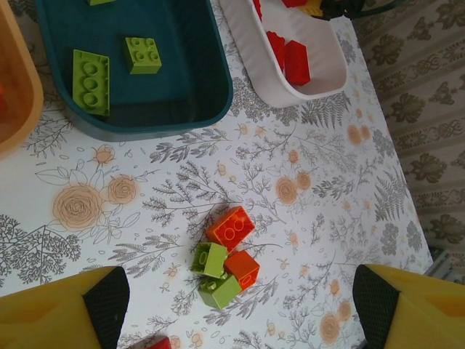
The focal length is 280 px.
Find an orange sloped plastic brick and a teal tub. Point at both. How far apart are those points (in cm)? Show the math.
Orange sloped plastic brick: pixel (235, 225), depth ~ 32.0 cm
Teal tub: pixel (187, 96), depth ~ 33.9 cm
Offset across the image ~ 16.2 cm
Depth offset = 33.9 - 32.0 = 1.9 cm
Straight-line distance = sqrt(offset across the image**2 + depth offset**2) = sqrt(16.2**2 + 1.9**2) = 16.3 cm
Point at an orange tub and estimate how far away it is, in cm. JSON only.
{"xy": [22, 101], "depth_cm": 23.4}
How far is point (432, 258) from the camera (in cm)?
60.8
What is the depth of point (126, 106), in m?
0.296
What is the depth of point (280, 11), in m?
0.474
